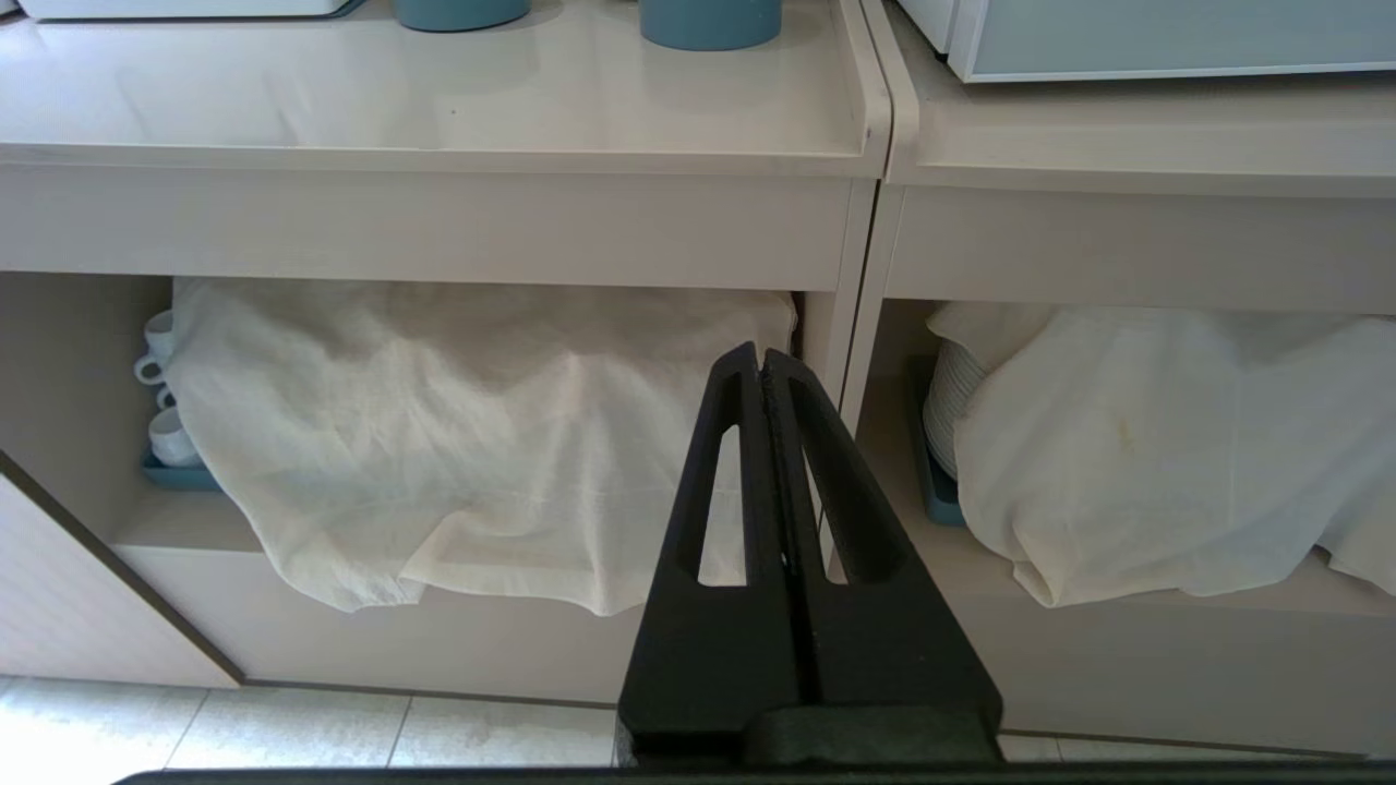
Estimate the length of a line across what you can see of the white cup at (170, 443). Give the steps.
Physical size: about 7.0 cm
Endpoints: (157, 414), (182, 467)
Size in the image = sqrt((182 - 157)^2 + (467 - 414)^2) = 59 px
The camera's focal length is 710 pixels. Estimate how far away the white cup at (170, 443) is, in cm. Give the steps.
Distance = focal length * physical size / size in the image = 710 * 7.0 / 59 = 84.2 cm
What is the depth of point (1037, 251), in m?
0.458
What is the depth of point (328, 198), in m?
0.471
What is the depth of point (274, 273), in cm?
52.2
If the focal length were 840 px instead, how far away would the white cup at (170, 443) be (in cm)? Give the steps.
Distance = focal length * physical size / size in the image = 840 * 7.0 / 59 = 99.7 cm
